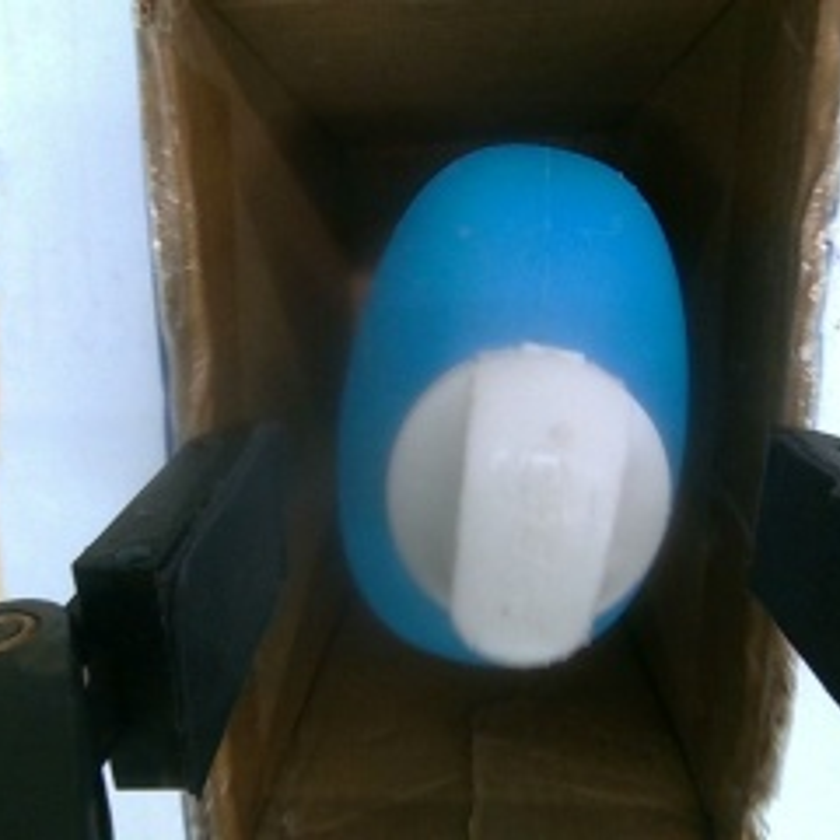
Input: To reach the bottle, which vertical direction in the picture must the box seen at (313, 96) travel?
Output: down
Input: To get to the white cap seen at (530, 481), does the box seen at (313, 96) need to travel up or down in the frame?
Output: down
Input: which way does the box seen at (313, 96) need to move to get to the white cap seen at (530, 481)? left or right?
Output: right
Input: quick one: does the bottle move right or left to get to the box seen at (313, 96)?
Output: left
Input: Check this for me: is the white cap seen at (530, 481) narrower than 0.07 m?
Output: yes
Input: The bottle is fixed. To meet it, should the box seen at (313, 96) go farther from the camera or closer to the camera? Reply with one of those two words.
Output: closer
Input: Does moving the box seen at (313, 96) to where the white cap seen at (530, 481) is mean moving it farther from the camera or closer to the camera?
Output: closer
